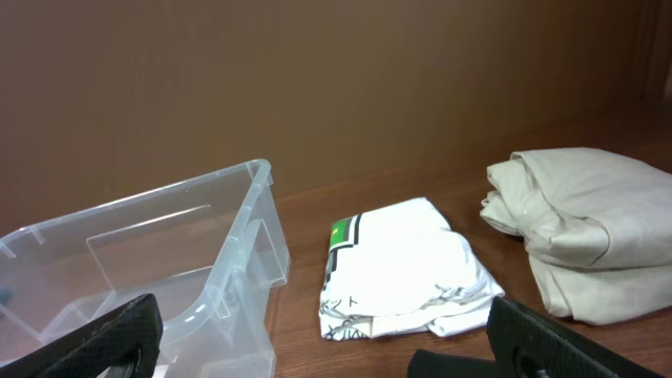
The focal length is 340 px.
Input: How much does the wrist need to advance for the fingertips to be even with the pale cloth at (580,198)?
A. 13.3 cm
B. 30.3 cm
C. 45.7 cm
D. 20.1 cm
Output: D
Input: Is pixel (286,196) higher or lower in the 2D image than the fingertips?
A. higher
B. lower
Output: A
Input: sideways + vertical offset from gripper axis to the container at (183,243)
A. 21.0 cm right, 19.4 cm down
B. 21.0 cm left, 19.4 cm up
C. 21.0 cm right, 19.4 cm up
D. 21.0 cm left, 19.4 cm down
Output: D
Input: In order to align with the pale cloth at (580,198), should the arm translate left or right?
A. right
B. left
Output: A
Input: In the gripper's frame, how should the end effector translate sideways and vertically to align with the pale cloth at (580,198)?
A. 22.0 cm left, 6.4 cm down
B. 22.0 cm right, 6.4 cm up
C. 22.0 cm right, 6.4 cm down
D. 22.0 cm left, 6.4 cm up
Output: C
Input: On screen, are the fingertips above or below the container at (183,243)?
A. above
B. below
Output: B
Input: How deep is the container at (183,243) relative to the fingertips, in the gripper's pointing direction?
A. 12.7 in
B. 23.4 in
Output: A
